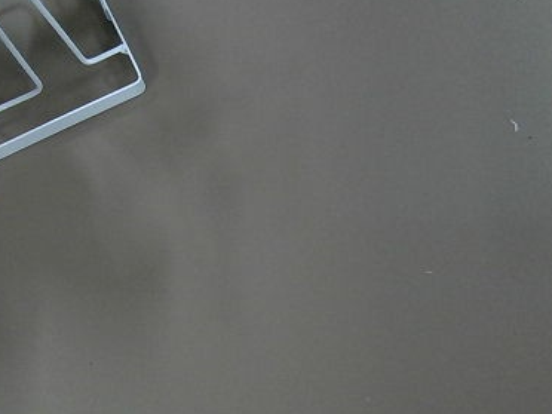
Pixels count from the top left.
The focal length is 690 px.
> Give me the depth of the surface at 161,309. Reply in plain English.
The camera sees the surface at 161,309 at a depth of 39.6 centimeters.
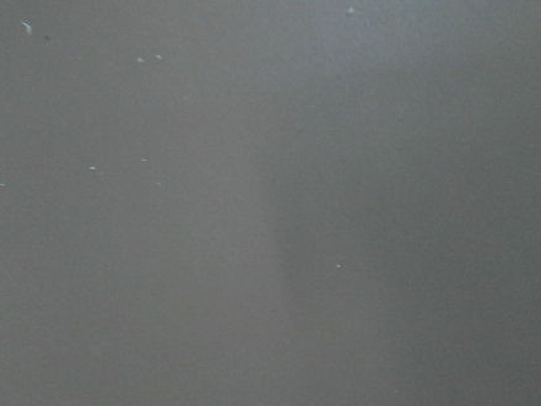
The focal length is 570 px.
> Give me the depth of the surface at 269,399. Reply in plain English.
The camera sees the surface at 269,399 at a depth of 26.6 centimeters.
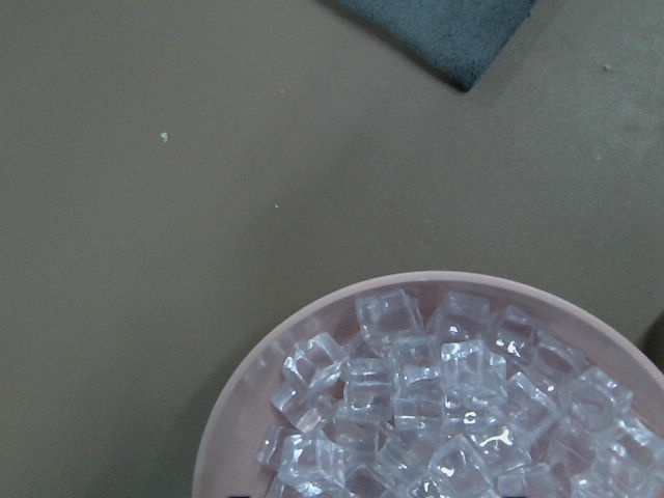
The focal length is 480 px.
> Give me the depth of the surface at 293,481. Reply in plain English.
The camera sees the surface at 293,481 at a depth of 22.8 centimeters.
